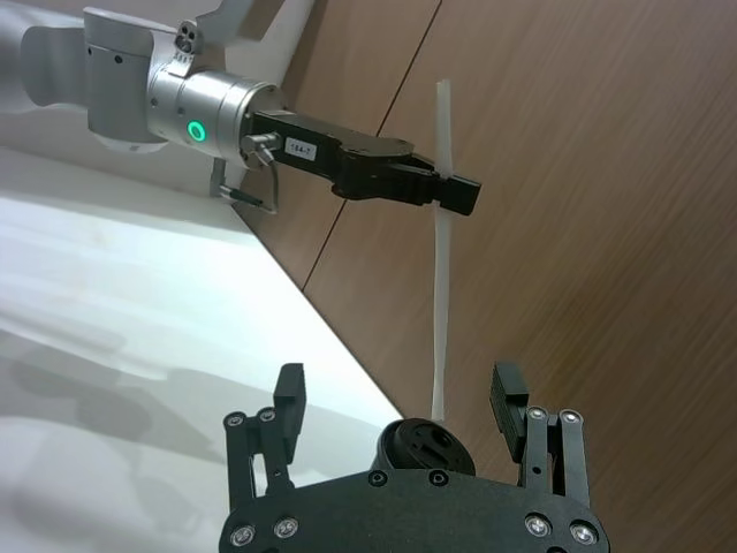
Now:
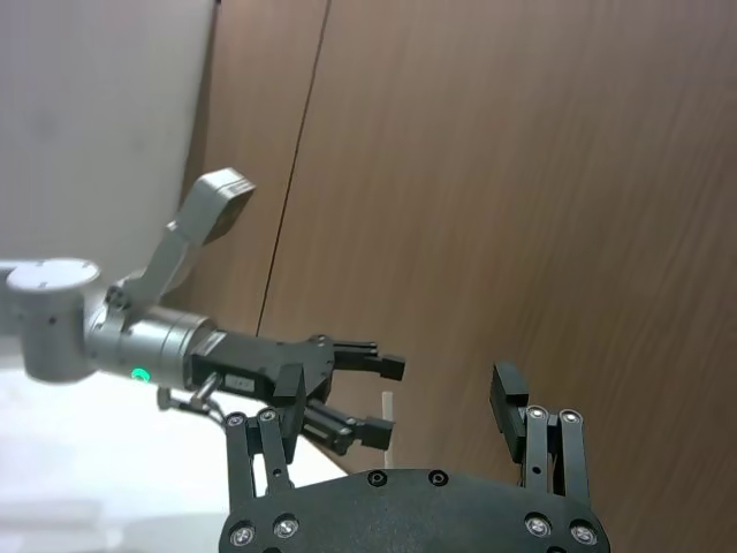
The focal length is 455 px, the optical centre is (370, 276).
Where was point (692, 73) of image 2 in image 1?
out of view
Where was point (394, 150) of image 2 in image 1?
[521, 77]
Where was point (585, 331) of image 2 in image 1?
[692, 305]
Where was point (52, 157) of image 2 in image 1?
[167, 23]
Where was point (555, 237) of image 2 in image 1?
[687, 200]
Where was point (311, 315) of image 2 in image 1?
[385, 235]
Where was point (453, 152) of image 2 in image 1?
[590, 89]
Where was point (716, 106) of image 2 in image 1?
out of view
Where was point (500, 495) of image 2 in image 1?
on the gripper
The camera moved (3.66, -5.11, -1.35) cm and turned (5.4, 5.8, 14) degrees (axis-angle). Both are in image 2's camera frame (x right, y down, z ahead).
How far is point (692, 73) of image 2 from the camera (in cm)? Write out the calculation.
In image 1: out of view, so can't triangulate
Depth by eye ≈ 36.1 cm
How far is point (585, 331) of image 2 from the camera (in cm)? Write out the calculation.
In image 1: (692, 305)
Lens distortion: small
Without the rotation = (692, 305) rotated by (-5.4, -5.8, -14) degrees = (631, 276)
Parallax in y = 276 − 331 = -55 px
Pixels from centre = 276 − 276 = 0 px
Depth = (focal length × move down − pixels from centre × move ahead) / parallax = (455 × (-5.11) − 0 × (-1.35)) / (-55) = (-2325.05 − 0) / (-55) = -2325.05 / (-55) = 42.3 cm
